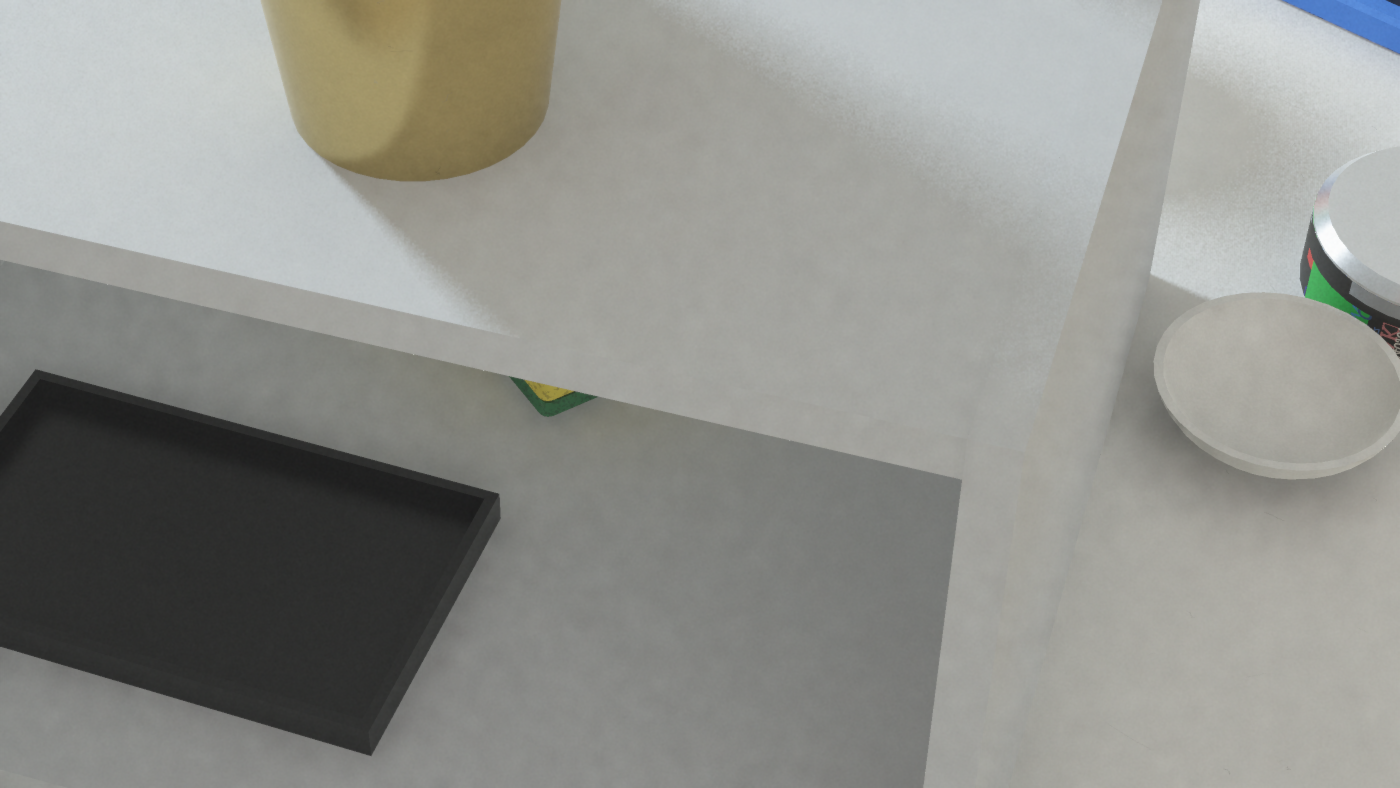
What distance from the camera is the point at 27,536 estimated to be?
79.2cm

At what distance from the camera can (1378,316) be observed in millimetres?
860

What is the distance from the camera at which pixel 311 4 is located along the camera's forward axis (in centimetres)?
55.8

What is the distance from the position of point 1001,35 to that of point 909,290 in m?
0.09

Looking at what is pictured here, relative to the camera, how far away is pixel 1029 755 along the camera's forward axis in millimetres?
760

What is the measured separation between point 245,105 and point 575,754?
0.730ft

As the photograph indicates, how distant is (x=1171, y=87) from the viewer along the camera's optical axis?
2.536ft

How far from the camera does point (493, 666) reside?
76.4 cm

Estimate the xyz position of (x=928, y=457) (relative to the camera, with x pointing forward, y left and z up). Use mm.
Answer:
(546, -47, -13)

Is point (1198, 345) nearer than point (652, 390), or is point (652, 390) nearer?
point (652, 390)

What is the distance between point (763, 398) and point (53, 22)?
20.5cm

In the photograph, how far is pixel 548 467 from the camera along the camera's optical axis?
821mm

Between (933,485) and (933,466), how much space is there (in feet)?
0.89

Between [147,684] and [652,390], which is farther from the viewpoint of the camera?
[147,684]

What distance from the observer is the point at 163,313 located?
2.843 feet

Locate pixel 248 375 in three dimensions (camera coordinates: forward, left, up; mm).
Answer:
(847, 143, 6)

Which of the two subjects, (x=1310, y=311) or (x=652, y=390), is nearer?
(x=652, y=390)
